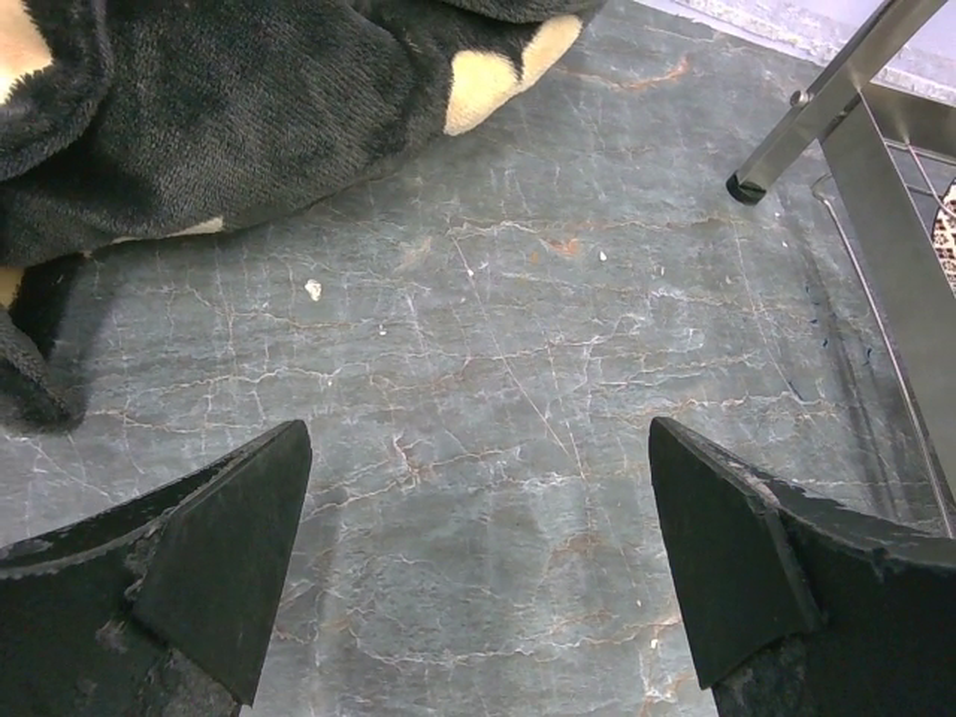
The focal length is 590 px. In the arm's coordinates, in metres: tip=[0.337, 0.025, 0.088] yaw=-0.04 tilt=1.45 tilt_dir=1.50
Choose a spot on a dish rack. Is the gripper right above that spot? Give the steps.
Dish rack: at (864, 123)
Spot straight below the gripper: (433, 520)
Gap right in the image ≈ 0.200 m
Gap up in the image ≈ 0.189 m
Image right, in the arm's axes = (cos(yaw), sin(yaw)) = (cos(-0.04), sin(-0.04)) = (0.999, -0.040)
Image up, in the arm's axes = (-sin(yaw), cos(yaw)) = (0.040, 0.999)
Move = gap right × image right + gap up × image up = 0.200 × (0.999, -0.040) + 0.189 × (0.040, 0.999) = (0.207, 0.181) m
New position = tip + move = (0.337, 0.025) + (0.207, 0.181) = (0.544, 0.206) m
Length of the move = √(0.207² + 0.181²) = 0.275 m
Lined up (within 0.02 m)? 0.275 ≥ 0.02, so no
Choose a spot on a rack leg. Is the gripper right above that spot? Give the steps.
Rack leg: at (894, 21)
Spot straight below the gripper: (433, 520)
Gap right in the image ≈ 0.177 m
Gap up in the image ≈ 0.193 m
Image right, in the arm's axes = (cos(yaw), sin(yaw)) = (cos(-0.04), sin(-0.04)) = (0.999, -0.040)
Image up, in the arm's axes = (-sin(yaw), cos(yaw)) = (0.040, 0.999)
Move = gap right × image right + gap up × image up = 0.177 × (0.999, -0.040) + 0.193 × (0.040, 0.999) = (0.185, 0.186) m
New position = tip + move = (0.337, 0.025) + (0.185, 0.186) = (0.522, 0.211) m
Length of the move = √(0.185² + 0.186²) = 0.262 m
Lined up (within 0.02 m)? 0.262 ≥ 0.02, so no
